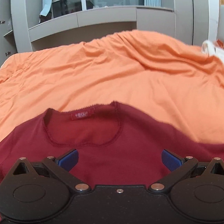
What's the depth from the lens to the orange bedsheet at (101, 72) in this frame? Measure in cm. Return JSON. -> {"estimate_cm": 48.6}
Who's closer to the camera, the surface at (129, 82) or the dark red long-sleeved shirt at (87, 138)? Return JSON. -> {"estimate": "dark red long-sleeved shirt at (87, 138)"}
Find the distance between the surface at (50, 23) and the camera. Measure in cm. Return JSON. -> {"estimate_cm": 115.2}
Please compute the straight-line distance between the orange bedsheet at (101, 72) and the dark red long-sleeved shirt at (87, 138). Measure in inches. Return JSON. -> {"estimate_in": 12.7}
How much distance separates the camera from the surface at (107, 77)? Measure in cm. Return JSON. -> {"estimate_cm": 44.3}
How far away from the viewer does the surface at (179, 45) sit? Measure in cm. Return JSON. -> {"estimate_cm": 47.5}
